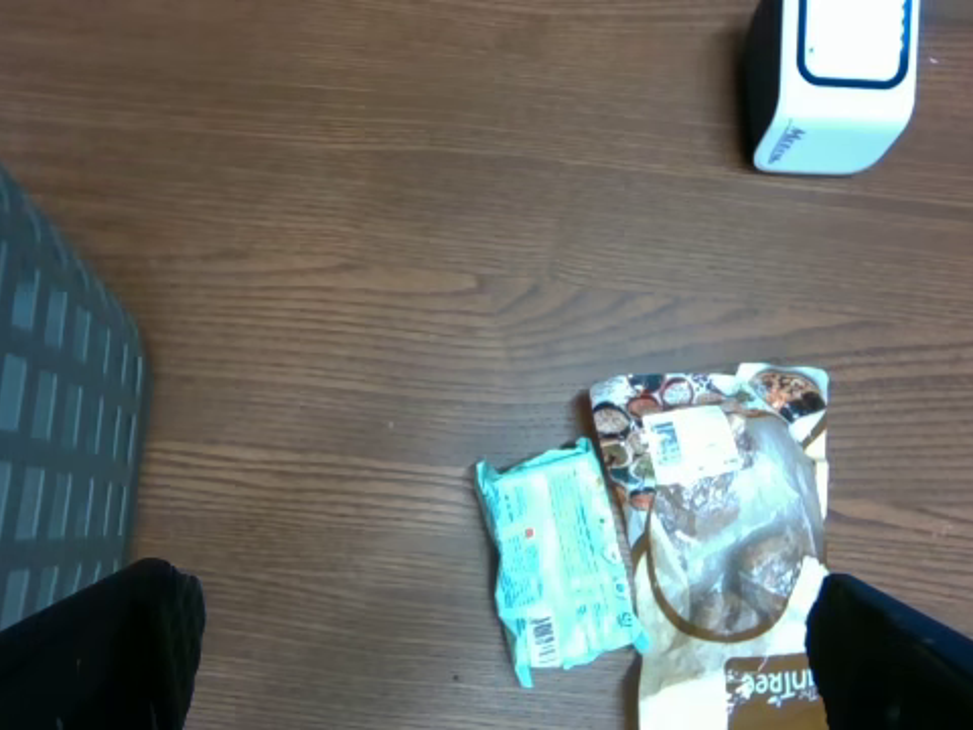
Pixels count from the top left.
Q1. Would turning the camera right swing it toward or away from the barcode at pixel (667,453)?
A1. toward

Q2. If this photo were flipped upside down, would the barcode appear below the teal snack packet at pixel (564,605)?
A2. yes

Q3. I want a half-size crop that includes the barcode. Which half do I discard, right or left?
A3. left

